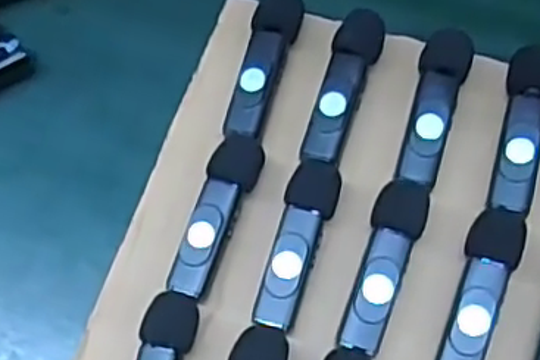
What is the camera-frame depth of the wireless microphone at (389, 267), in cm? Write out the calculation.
Edges: (411, 181), (355, 349)
Physical size across the view ~ 6.4 cm
Size in pixels = sqrt((411 - 355)**2 + (349 - 181)**2) = 177 px
Focal length ~ 820 px
Depth = focal length * physical size / size in pixels = 820 * 6.4 / 177 = 29.6 cm
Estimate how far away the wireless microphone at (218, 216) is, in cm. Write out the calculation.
Edges: (246, 136), (183, 294)
Physical size across the view ~ 6.4 cm
Size in pixels = sqrt((246 - 183)**2 + (294 - 136)**2) = 170 px
Depth = focal length * physical size / size in pixels = 820 * 6.4 / 170 = 30.9 cm
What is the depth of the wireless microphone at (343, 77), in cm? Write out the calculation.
Edges: (369, 9), (318, 160)
Physical size across the view ~ 6.2 cm
Size in pixels = sqrt((369 - 318)**2 + (160 - 9)**2) = 159 px
Depth = focal length * physical size / size in pixels = 820 * 6.2 / 159 = 32.0 cm
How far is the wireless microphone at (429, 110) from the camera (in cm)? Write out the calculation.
Edges: (455, 29), (408, 180)
Physical size across the view ~ 6.1 cm
Size in pixels = sqrt((455 - 408)**2 + (180 - 29)**2) = 158 px
Depth = focal length * physical size / size in pixels = 820 * 6.1 / 158 = 31.7 cm
